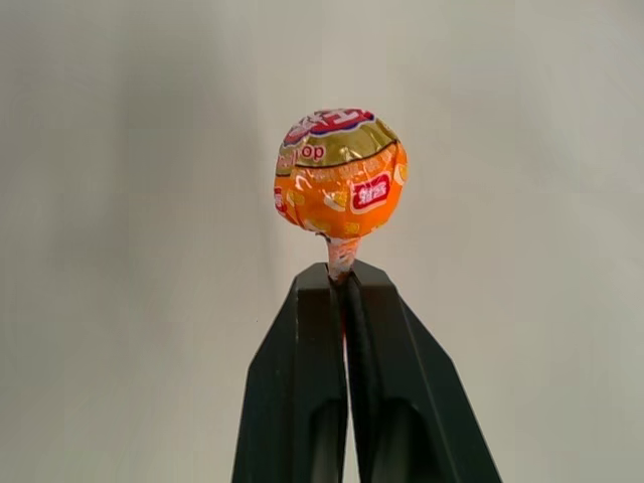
[request] What's the distance to the spot at (374,211) from the camera position? Round it. Answer in a sentence.
[reply] The spot at (374,211) sits about 0.08 meters away.
[request] In this picture, how far from the camera is the orange lollipop? Round it. Tell me briefly. Write 'none' for anything that's not in the picture.
[reply] Approximately 0.08 meters.
[request] I want to know how far the spot at (338,172) is from the camera. Round it. Tell me briefly.
[reply] 0.08 meters from the camera.
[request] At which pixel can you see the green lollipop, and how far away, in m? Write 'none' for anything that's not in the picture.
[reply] none
